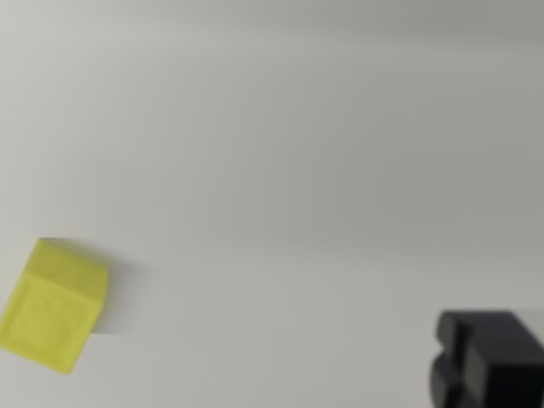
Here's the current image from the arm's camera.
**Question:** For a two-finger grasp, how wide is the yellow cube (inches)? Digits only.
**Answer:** 2.1

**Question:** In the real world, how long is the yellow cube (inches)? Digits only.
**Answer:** 3.1

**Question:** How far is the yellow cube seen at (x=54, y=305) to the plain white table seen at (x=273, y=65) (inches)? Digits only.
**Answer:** 8.1

